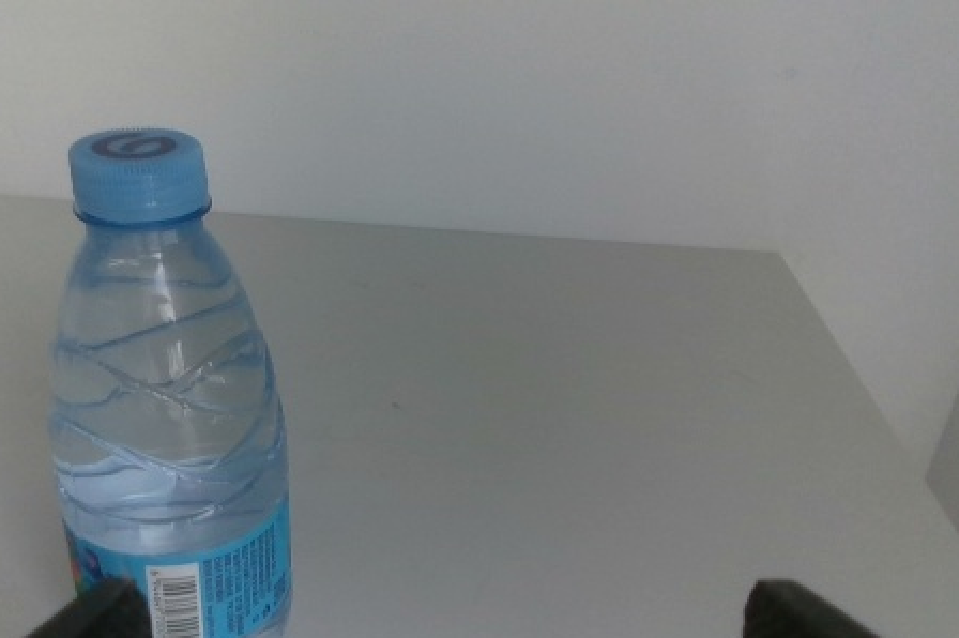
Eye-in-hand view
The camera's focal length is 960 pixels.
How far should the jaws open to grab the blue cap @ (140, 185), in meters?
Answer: 0.029
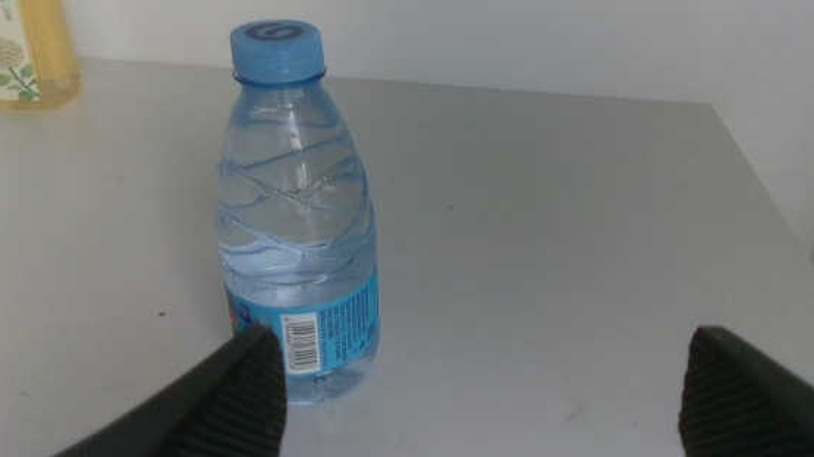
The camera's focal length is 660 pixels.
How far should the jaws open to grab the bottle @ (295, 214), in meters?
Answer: 0.061
